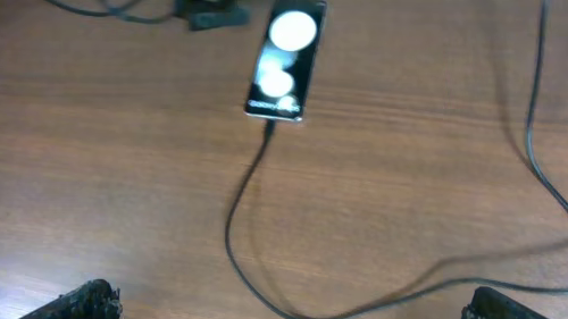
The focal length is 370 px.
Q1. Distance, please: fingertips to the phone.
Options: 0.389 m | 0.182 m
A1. 0.389 m

